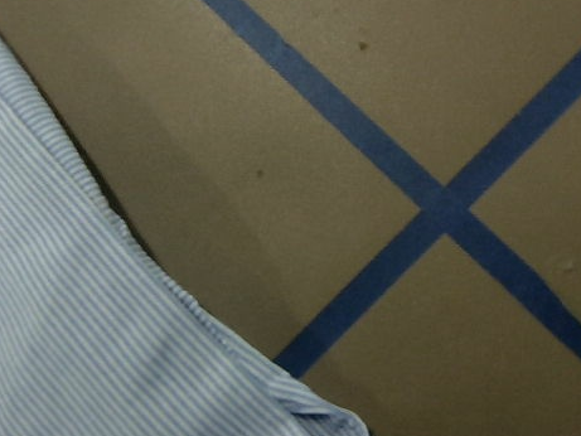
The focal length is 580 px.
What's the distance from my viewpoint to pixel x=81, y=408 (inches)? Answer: 7.5 inches.
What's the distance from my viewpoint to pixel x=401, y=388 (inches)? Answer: 6.9 inches.
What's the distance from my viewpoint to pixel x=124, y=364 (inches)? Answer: 7.4 inches.
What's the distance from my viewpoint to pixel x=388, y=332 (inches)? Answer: 7.0 inches.
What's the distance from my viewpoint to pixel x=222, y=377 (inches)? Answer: 7.1 inches.
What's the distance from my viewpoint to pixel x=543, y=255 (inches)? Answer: 6.7 inches.
